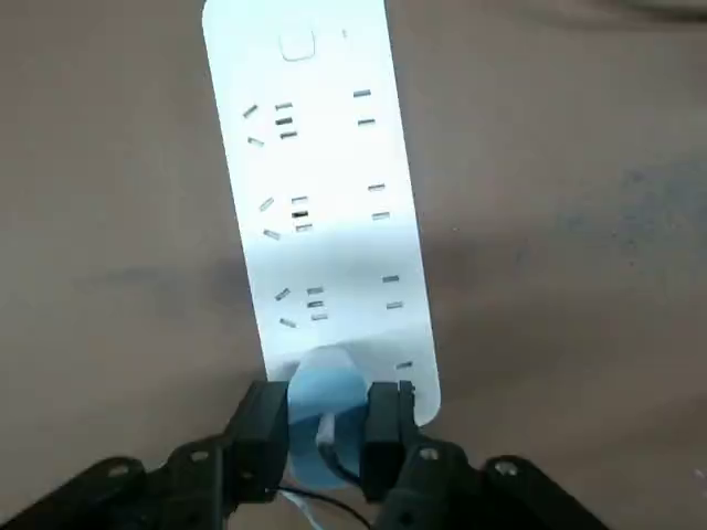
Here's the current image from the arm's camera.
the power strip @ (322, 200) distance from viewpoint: 19.4 centimetres.
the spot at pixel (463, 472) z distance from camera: 9.9 centimetres.
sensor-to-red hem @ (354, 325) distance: Red hem not visible.
